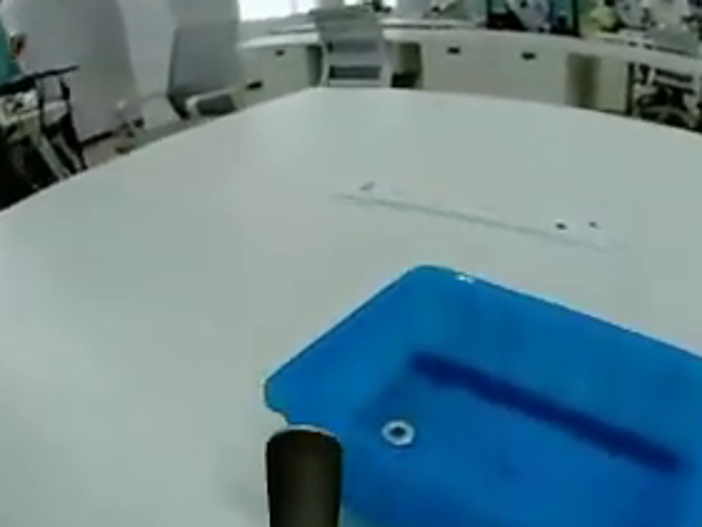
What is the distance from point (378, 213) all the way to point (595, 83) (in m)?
2.83

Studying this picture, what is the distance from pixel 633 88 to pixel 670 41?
67.4 cm

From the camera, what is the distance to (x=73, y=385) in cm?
28.2

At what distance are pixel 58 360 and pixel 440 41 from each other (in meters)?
2.50

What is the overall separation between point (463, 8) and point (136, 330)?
504.6 centimetres

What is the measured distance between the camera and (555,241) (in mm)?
411

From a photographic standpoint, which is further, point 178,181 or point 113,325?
point 178,181

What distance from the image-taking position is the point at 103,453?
0.23 meters

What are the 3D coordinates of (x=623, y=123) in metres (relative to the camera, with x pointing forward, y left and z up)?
(0.782, -0.458, 0.242)

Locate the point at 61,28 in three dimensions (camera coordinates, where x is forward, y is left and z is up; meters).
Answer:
(3.485, 2.250, 1.967)

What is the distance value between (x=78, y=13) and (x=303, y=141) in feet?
13.19

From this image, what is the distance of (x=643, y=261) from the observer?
37.5cm

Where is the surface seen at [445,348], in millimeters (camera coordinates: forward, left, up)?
(275, -51, -44)

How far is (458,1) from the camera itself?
4531 millimetres

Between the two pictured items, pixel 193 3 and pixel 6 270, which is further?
pixel 193 3

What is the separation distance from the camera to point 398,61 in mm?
2754

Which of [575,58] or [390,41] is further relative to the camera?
[390,41]

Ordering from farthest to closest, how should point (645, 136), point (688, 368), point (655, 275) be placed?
point (645, 136), point (655, 275), point (688, 368)

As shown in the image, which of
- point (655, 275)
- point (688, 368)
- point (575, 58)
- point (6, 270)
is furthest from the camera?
point (575, 58)

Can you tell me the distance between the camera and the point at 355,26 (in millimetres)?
2596

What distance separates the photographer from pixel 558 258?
38.4cm

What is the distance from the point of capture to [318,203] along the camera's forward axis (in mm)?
507

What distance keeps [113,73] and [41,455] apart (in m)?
4.48
